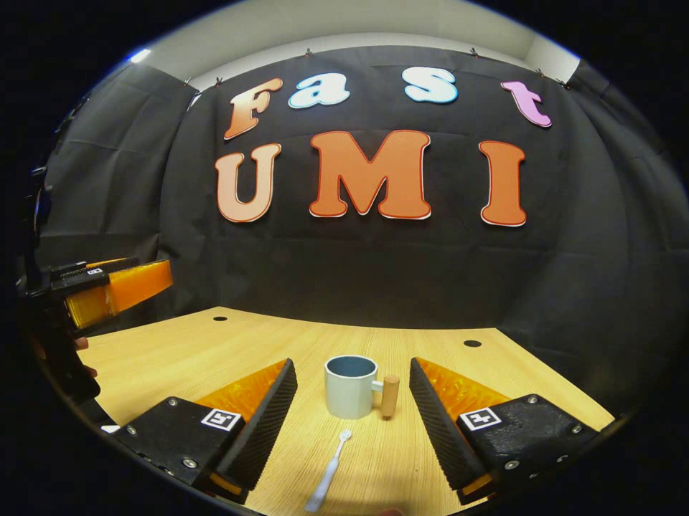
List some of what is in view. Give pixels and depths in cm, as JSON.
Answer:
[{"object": "wooden desktop", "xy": [191, 358], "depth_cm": 41.2}]

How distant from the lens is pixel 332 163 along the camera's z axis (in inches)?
26.25

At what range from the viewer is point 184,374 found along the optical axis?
1.109 feet

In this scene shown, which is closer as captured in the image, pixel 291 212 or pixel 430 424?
pixel 430 424

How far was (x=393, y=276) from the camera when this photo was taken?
0.71 m

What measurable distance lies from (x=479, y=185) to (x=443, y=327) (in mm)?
541

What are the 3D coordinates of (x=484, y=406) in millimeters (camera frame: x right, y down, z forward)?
(70, 84, 75)

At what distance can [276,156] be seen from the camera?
0.70 metres

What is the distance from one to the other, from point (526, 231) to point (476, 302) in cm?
31.9

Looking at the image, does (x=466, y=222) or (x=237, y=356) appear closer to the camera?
(x=237, y=356)

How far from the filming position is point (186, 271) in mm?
791

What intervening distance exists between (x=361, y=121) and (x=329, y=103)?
0.491 ft

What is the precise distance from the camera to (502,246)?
60.4 centimetres

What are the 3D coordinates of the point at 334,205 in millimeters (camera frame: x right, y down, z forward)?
(-30, -186, 697)

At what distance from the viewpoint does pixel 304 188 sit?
70.7cm

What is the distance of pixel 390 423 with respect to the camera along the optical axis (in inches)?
10.18

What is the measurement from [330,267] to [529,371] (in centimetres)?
67.1

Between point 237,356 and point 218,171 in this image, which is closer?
point 237,356
